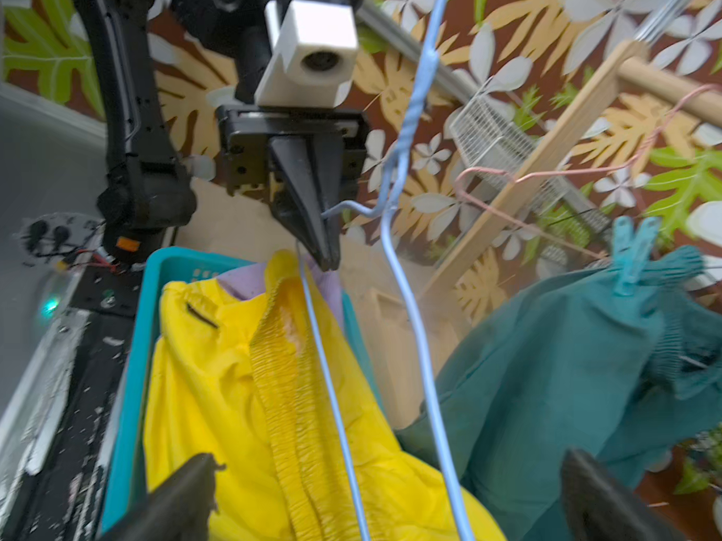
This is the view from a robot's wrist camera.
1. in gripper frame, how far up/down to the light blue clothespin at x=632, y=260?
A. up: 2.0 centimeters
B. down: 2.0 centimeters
B.
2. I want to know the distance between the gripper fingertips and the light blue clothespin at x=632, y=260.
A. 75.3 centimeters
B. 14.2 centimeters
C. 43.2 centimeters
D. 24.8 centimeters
D.
